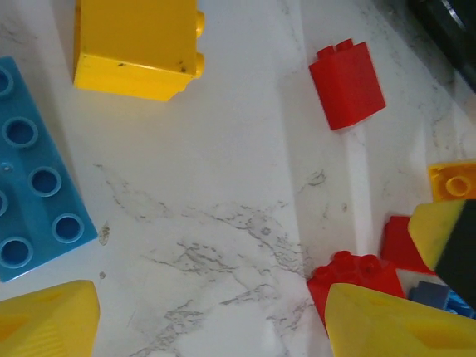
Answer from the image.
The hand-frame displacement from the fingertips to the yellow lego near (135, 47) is 2.5 cm to the left, 6.3 cm up and 4.6 cm forward.
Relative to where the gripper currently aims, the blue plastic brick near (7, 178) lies 6.1 cm to the left and 3.0 cm up.
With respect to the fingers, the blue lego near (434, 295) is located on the right.
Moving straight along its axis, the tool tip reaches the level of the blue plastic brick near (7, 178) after 1.7 cm.
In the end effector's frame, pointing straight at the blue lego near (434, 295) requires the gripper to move down.
